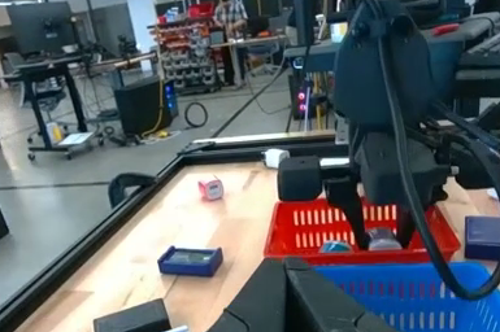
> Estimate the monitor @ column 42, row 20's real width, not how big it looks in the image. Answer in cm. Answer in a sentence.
Side to side, the width of the monitor @ column 42, row 20 is about 48.6 centimeters.
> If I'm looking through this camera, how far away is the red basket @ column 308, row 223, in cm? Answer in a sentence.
The red basket @ column 308, row 223 is at a depth of 44.2 centimeters.
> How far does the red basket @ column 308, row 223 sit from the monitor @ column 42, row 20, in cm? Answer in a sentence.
The segment joining the monitor @ column 42, row 20 and the red basket @ column 308, row 223 has a length of 381.8 centimeters.
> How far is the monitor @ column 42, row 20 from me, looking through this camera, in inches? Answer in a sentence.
The monitor @ column 42, row 20 has a depth from the camera of 136.8 inches.
